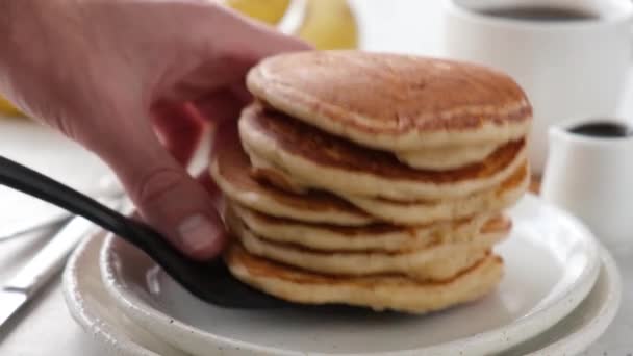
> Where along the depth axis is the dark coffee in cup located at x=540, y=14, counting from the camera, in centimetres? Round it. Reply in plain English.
The dark coffee in cup located at x=540, y=14 appears at a camera distance of 80 centimetres.
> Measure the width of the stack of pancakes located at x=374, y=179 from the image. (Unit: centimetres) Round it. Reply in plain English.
The physical width of the stack of pancakes located at x=374, y=179 comes out to 11 centimetres.
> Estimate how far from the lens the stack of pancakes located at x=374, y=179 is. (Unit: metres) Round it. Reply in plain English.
The z-distance from the camera to the stack of pancakes located at x=374, y=179 is 0.52 metres.
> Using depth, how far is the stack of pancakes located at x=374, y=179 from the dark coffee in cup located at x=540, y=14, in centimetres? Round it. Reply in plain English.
The direct distance between the stack of pancakes located at x=374, y=179 and the dark coffee in cup located at x=540, y=14 works out to 31 centimetres.
